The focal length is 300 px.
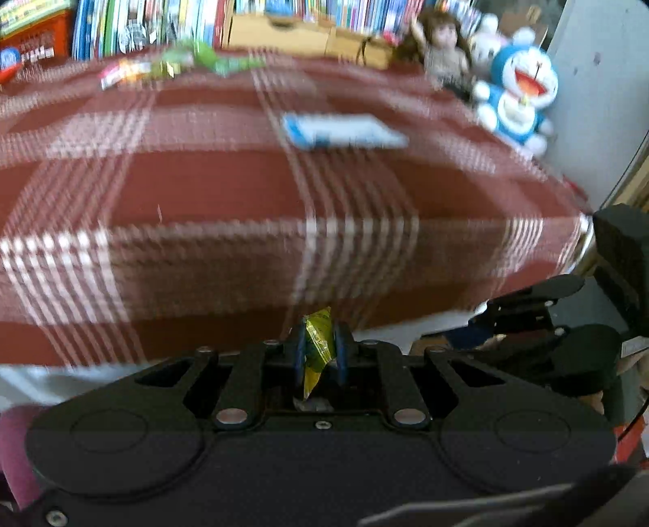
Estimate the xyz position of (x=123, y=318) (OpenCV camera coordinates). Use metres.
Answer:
(-0.143, 0.045, 0.179)

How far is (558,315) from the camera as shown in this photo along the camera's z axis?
15.3 cm

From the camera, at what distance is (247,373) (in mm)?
79

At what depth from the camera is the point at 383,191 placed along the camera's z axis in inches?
8.78

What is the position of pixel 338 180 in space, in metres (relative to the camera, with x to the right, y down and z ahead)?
(0.011, -0.055, 0.218)

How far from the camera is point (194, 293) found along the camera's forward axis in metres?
0.186

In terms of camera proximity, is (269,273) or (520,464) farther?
(269,273)

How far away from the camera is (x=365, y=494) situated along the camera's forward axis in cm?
3.9

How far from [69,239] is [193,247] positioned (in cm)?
8.0

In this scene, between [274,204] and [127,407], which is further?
[274,204]

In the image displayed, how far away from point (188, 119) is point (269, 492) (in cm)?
28.2

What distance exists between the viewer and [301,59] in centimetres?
52.1

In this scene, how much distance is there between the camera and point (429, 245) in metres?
0.229

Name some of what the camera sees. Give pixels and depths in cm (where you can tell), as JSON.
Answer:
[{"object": "blue plush toy", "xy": [515, 97], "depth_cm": 48.7}, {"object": "doll", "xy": [441, 53], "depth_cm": 57.6}, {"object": "blue-and-white packet", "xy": [345, 132], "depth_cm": 27.4}, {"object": "red plaid blanket", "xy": [182, 182], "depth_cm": 17.9}, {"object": "yellow-green foil wrapper", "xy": [315, 348]}, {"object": "wooden drawer box", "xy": [280, 30], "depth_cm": 54.5}]

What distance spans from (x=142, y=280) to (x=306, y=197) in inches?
4.69

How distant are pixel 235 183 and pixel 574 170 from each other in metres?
0.691

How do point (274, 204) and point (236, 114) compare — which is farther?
point (236, 114)

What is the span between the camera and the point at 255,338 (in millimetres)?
253
